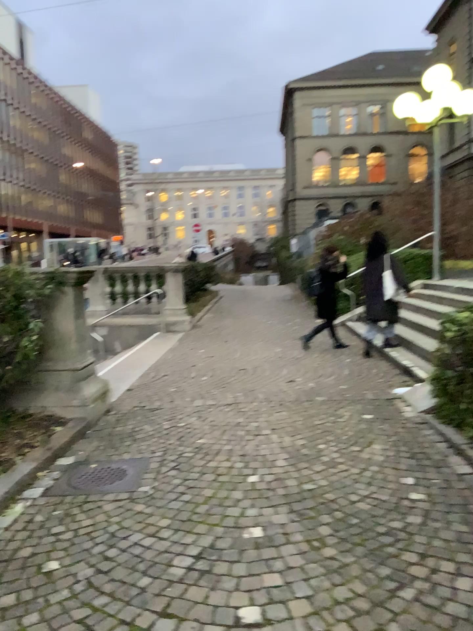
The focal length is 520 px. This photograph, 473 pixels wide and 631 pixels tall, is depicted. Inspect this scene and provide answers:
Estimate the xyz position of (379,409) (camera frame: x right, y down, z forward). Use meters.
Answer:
(1.34, 0.94, 4.80)

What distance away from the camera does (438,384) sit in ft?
14.4

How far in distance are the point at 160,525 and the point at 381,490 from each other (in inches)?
52.7

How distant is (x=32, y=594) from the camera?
2.30m

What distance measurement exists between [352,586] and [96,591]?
1121 millimetres

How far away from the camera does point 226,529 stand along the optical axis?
2.78 meters

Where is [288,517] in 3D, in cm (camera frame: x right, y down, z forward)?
(29, 117, 287)

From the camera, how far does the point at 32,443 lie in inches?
165

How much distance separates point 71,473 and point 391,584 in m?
2.30

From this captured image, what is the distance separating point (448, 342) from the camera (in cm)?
450

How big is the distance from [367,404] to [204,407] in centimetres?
157

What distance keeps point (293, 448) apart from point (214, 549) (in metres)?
1.45

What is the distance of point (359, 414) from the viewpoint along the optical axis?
184 inches

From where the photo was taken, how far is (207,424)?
4527mm

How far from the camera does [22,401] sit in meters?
4.76

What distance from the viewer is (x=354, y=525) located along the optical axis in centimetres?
275

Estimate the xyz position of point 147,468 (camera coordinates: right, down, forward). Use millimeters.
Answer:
(-620, 1129, 3643)
